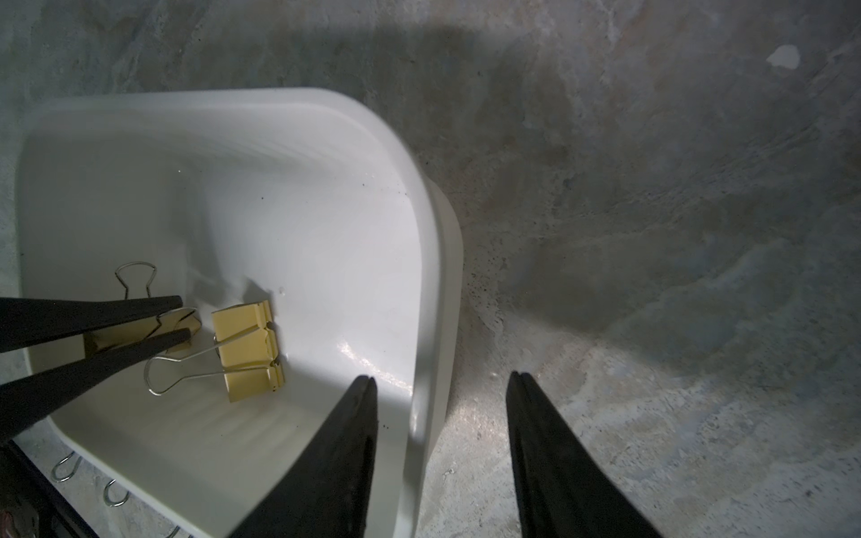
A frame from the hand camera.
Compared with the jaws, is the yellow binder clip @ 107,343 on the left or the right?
Left.
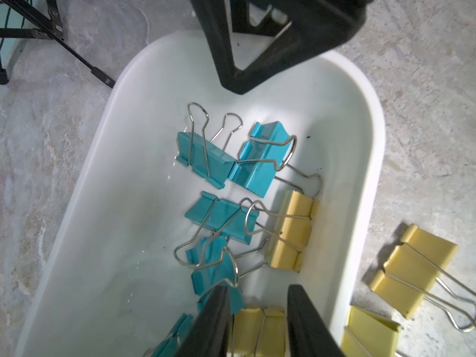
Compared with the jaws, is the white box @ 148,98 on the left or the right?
Left.
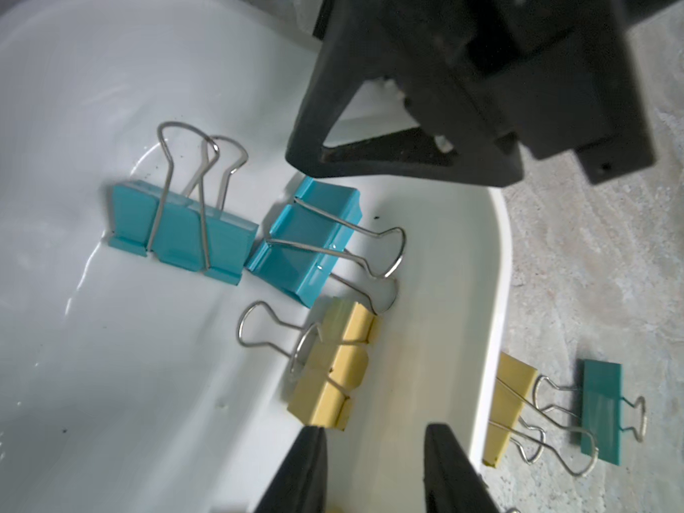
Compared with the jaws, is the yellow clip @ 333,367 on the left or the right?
Left.
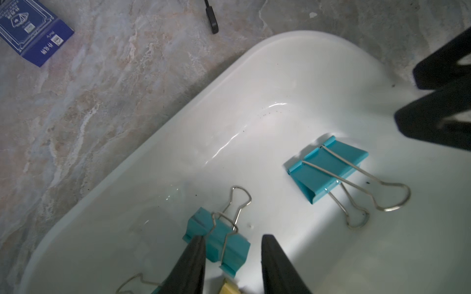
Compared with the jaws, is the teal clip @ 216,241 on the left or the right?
Left.
